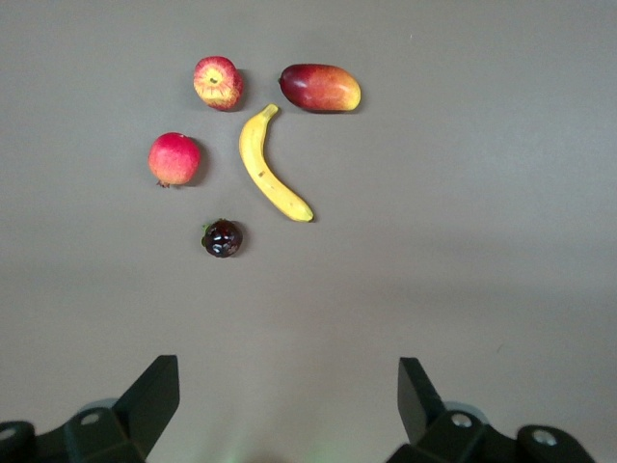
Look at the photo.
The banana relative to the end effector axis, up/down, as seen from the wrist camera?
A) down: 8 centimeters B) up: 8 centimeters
B
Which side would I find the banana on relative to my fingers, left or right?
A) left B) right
A
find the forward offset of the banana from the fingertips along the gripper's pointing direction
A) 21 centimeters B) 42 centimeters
B
